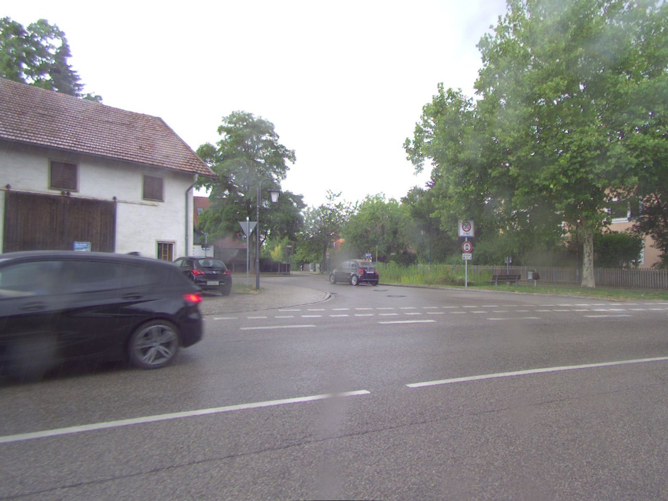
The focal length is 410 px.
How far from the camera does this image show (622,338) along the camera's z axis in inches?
294

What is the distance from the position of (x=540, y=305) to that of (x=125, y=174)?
54.6 feet

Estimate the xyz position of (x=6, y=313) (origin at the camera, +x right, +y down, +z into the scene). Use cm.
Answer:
(-334, 62, 425)

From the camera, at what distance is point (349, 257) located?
59.3 meters

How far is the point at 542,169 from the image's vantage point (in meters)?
15.6

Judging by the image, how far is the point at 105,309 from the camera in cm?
495

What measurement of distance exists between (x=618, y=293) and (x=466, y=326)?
37.3ft

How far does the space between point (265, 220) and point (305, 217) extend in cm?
1211

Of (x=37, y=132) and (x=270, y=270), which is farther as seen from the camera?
(x=270, y=270)

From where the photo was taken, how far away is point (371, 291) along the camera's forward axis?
1669 cm

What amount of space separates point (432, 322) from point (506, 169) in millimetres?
9467

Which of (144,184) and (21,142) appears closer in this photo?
(21,142)

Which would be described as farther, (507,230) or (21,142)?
(507,230)

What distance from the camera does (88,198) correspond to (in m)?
16.5

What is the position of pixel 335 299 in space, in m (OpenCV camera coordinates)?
(0.05, 1.52, 13.38)

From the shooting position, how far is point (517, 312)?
35.1 ft

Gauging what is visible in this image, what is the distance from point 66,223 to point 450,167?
1554cm

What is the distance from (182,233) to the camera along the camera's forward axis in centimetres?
1943

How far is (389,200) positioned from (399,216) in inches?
149

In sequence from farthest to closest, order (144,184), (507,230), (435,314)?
(507,230)
(144,184)
(435,314)

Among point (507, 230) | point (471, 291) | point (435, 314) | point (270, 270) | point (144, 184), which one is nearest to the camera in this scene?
point (435, 314)

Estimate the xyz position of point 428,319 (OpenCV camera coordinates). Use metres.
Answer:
(2.12, 1.49, 9.18)

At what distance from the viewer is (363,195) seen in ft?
183
